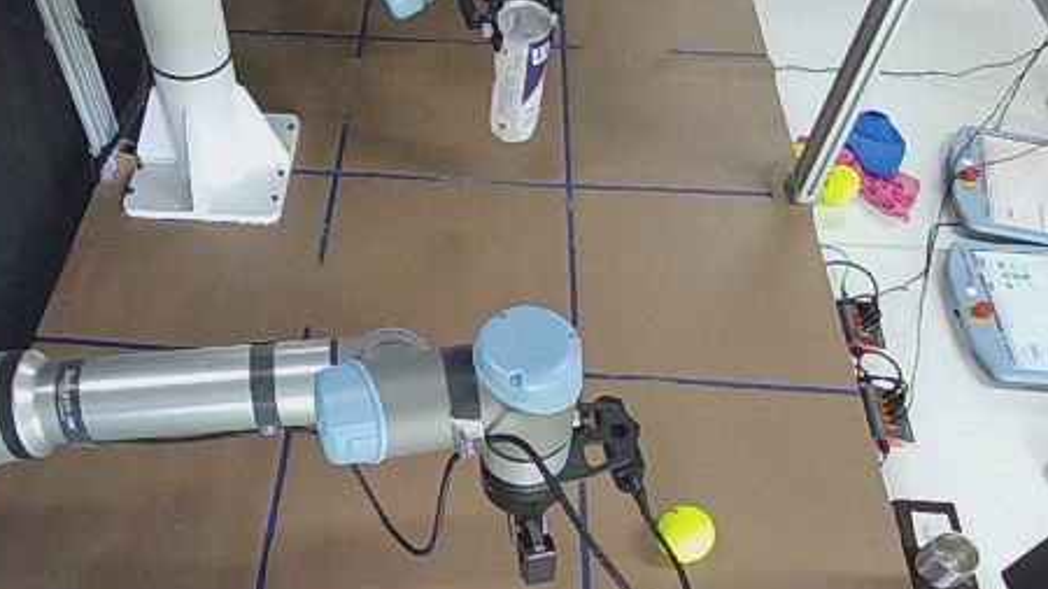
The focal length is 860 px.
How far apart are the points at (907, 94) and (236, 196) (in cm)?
138.9
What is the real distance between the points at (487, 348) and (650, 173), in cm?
102.1
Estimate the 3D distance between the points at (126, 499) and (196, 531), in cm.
11.0
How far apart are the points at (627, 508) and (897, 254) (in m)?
0.80
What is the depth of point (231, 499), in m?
1.12
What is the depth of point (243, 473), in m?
1.14
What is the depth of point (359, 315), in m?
1.30
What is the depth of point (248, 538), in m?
1.09
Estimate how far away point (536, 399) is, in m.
0.59
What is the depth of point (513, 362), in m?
0.59
